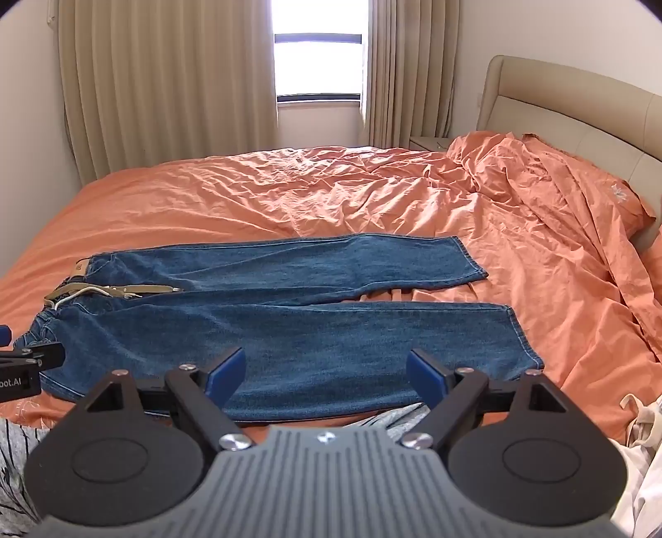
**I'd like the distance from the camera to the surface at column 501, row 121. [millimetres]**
1250 millimetres, roughly.

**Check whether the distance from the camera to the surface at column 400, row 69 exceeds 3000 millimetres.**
No

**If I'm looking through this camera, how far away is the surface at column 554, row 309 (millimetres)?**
It's about 517 millimetres away.

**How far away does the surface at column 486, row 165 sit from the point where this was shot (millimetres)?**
Estimated at 1000 millimetres.

